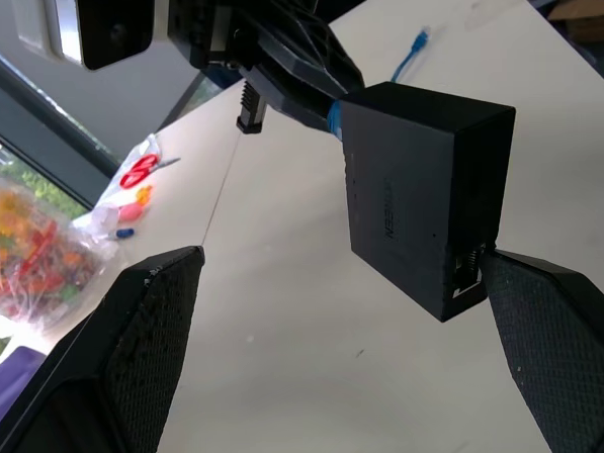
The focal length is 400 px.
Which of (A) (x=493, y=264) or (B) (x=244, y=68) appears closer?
(A) (x=493, y=264)

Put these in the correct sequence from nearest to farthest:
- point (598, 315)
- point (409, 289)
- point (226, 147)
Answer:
point (598, 315) < point (409, 289) < point (226, 147)

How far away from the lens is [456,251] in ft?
0.328

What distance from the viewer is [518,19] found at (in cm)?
36.9

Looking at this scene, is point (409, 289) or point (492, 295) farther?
point (409, 289)

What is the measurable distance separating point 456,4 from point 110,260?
530mm

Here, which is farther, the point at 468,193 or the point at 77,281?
the point at 77,281

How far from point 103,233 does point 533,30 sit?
0.572m

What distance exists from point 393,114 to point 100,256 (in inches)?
20.83

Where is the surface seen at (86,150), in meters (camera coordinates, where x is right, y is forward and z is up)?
(-0.569, 1.045, 0.202)

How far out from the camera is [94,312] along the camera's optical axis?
2.63 inches

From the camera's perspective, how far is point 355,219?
133mm

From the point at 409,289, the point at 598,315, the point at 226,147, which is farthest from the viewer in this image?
the point at 226,147

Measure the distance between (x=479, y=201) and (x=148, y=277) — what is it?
7.6 cm

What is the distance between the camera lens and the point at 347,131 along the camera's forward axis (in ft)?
0.387

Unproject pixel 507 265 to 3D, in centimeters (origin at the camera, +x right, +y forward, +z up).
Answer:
(4.5, 8.7, -0.9)

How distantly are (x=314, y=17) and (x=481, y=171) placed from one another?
0.087 meters

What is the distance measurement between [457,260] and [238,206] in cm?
35.7

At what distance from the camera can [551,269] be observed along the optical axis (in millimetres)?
77

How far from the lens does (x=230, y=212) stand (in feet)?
1.451

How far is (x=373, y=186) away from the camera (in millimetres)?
117

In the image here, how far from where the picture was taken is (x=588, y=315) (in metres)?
0.065

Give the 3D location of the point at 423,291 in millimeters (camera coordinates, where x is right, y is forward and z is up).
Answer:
(35, 113, -19)
